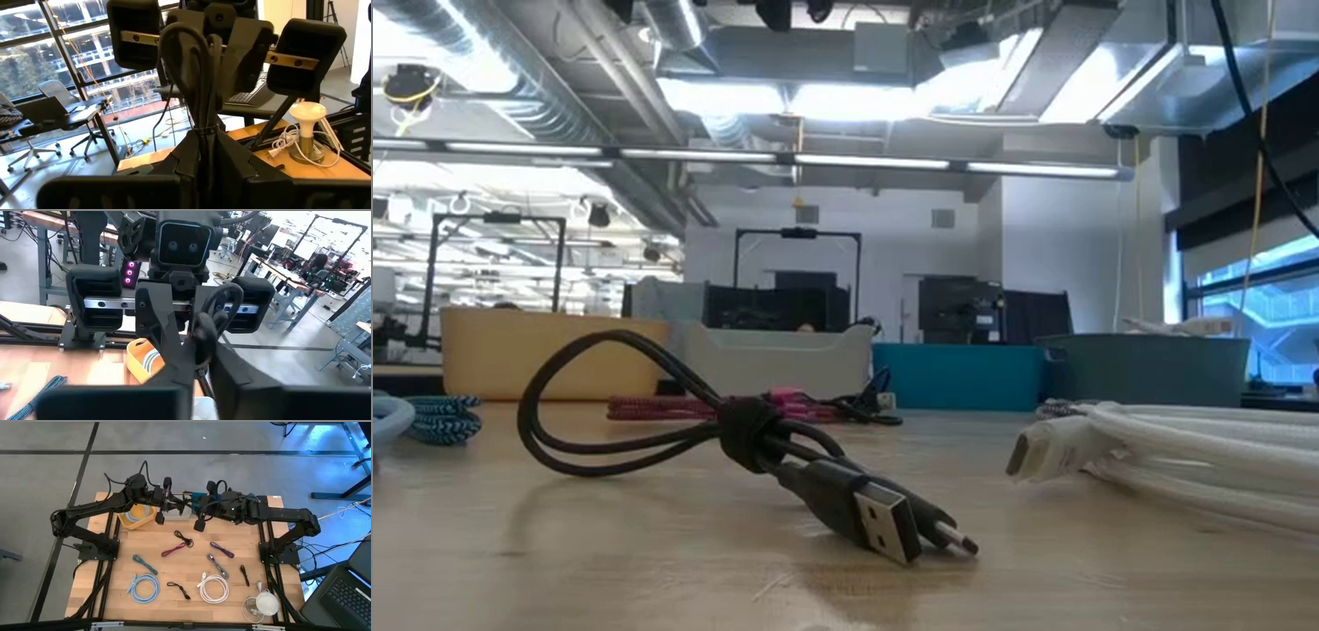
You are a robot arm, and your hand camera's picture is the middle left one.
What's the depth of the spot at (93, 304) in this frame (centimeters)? 17.2 cm from the camera.
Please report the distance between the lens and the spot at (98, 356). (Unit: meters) Somewhere near 0.572 m.
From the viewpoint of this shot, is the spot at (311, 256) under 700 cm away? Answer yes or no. Yes
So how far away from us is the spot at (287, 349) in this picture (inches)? I'd estimate 111.3 in.
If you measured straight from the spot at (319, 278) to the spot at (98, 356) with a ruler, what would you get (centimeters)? The distance is about 357.9 cm.
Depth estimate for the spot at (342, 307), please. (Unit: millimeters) Maybe 4129 mm.
